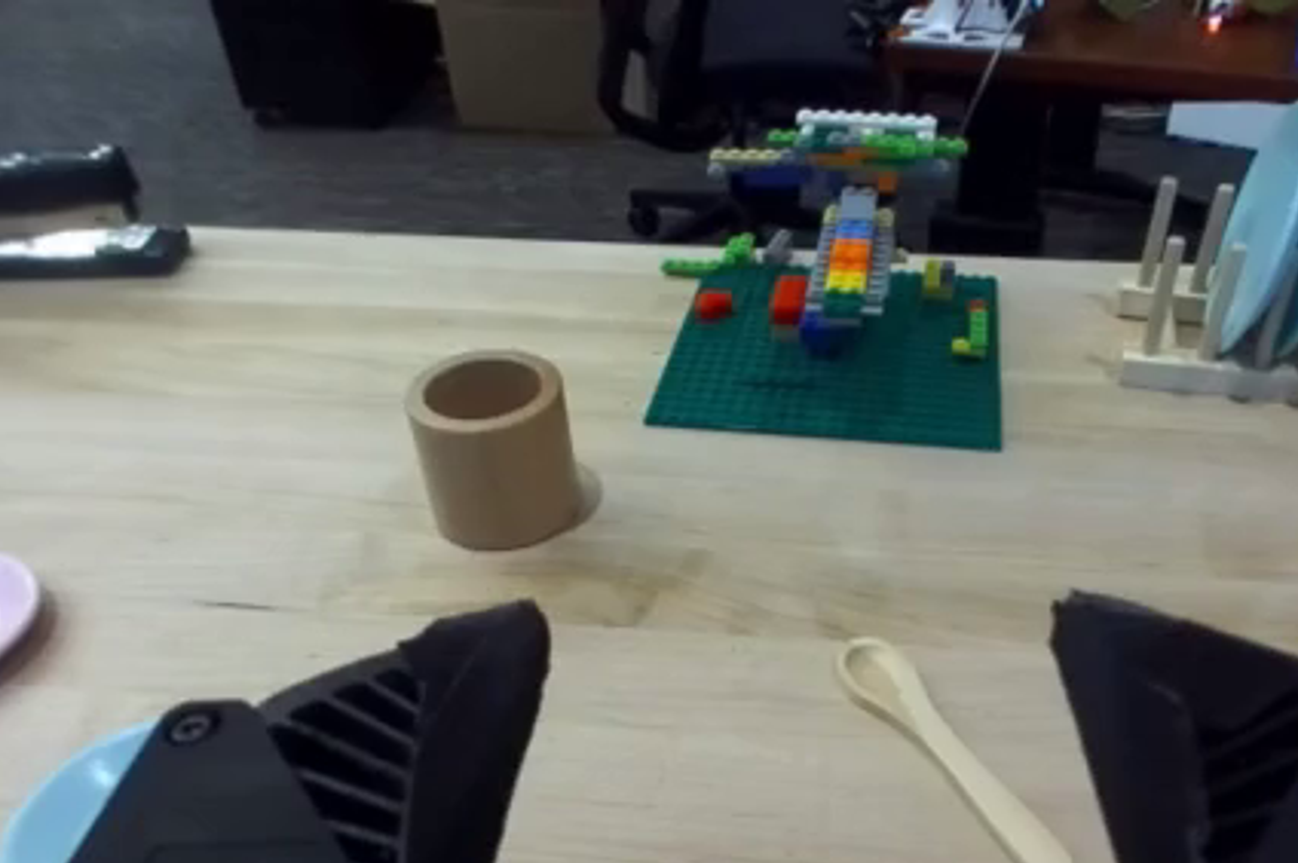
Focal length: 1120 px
When the tan cylindrical container and the spoon are compared by distance to the camera, the closer is the spoon.
In real life, the tan cylindrical container is about 7.7 centimetres long.
To grasp the tan cylindrical container, the gripper must open about 5.5 centimetres.
